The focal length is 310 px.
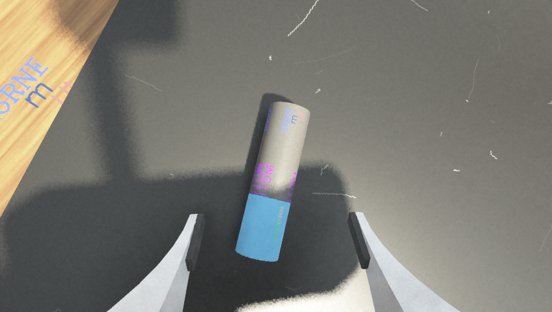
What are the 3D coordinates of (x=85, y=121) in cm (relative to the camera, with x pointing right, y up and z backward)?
(-8.0, 1.4, -13.1)

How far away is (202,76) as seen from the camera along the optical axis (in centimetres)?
14.2

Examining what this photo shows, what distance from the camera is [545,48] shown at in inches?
7.13

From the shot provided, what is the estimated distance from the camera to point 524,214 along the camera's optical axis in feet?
0.549

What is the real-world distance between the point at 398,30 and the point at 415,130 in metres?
0.054

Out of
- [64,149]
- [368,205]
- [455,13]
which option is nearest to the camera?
[64,149]

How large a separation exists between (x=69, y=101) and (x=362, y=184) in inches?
5.35

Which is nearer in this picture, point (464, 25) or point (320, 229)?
point (320, 229)

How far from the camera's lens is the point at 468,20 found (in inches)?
6.80

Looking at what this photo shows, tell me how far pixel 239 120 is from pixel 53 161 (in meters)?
0.078

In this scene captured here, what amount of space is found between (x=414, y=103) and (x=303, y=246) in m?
0.093

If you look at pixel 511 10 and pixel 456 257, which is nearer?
pixel 456 257

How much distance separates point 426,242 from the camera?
0.155m

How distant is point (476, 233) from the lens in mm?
161

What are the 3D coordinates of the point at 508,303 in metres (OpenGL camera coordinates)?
(0.119, -0.076, -0.160)

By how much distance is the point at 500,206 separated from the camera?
0.165 metres

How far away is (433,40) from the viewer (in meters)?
0.167
